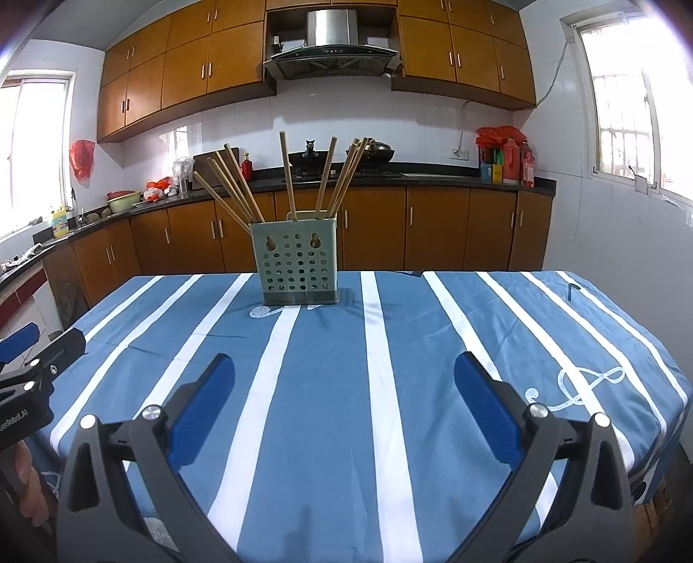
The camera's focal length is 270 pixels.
(1) Give me the width of the pale green slotted holder @ (297, 272), please. (Unit: cm)
Solution: 12.9 cm
